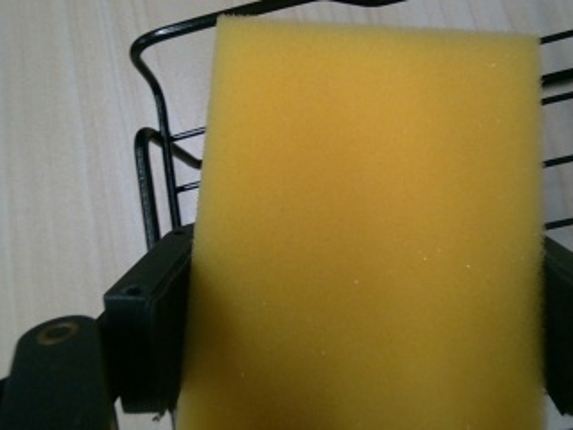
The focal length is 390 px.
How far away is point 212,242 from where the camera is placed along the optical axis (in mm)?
68

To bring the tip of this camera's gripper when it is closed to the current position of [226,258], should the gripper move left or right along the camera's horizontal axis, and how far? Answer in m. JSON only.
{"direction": "left", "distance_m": 0.027}

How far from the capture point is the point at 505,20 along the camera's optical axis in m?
0.145

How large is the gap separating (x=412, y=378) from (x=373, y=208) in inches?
1.13

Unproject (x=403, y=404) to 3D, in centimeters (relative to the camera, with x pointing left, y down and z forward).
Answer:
(-1.9, 3.1, 6.2)

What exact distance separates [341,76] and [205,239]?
1.48 inches

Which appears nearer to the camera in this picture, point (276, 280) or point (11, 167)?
point (276, 280)

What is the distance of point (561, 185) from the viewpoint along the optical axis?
0.133 m

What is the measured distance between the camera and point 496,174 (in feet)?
0.213

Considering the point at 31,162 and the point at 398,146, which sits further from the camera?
the point at 31,162

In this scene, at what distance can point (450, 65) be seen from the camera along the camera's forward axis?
68 mm

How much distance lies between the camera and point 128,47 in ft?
0.582

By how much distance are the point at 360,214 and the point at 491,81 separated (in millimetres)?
34

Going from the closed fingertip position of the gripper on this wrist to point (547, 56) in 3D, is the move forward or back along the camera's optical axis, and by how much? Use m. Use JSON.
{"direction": "forward", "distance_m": 0.029}

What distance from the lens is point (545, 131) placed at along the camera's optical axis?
0.136 m

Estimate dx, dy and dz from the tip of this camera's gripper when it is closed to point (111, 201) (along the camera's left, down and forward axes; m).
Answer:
(0.090, -0.012, 0.057)

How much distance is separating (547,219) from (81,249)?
0.183 m

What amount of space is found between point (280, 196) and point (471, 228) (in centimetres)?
3.3

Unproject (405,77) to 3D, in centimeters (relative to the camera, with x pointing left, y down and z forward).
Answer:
(-2.1, -2.4, 6.8)

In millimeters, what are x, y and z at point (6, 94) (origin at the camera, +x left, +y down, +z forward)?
(129, -56, 187)

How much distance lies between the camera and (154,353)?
61 mm

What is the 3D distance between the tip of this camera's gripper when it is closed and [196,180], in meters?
0.077

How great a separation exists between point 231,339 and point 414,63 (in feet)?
0.190

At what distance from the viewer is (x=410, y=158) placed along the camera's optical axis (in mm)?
65

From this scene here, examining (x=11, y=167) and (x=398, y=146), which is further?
(x=11, y=167)
